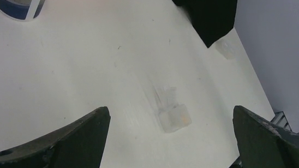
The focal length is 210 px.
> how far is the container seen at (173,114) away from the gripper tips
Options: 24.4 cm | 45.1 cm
24.4 cm
